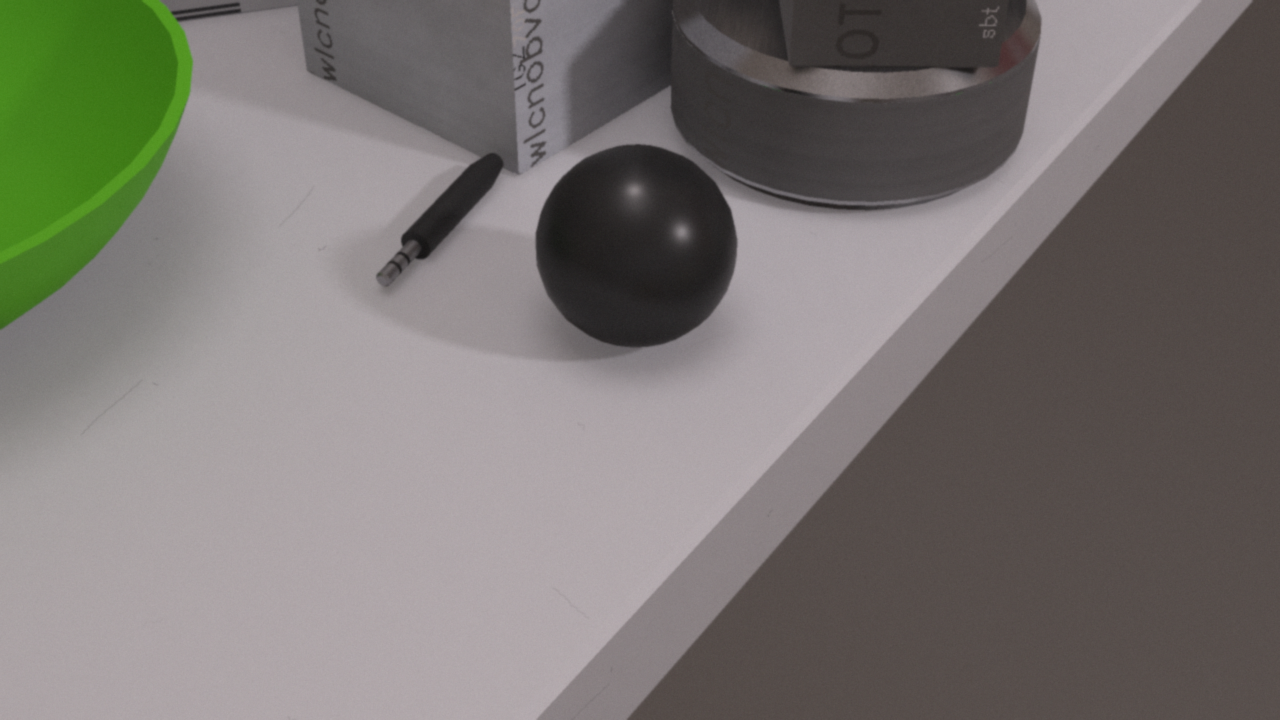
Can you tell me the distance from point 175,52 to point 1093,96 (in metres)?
0.22

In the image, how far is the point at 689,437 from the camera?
30.1cm

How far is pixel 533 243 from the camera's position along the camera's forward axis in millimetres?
350

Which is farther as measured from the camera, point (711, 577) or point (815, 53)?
point (815, 53)

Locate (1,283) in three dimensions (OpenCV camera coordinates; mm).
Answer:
(-112, -13, 279)

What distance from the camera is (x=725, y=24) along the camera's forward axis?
1.164 ft

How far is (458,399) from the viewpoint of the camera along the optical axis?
1.014ft

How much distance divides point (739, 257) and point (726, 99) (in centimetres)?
3.6

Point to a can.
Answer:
(842,111)

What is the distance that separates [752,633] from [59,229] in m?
1.19

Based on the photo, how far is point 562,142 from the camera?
377 millimetres

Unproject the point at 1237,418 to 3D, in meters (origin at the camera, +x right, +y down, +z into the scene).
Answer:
(0.619, 0.061, 1.652)

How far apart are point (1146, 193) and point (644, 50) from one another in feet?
5.63

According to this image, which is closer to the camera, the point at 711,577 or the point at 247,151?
the point at 711,577

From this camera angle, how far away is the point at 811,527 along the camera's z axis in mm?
1526

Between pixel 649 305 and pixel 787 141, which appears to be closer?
pixel 649 305

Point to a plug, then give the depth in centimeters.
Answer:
[443,215], 34.7 centimeters

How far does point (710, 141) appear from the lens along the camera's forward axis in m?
0.36

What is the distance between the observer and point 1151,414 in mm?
1656
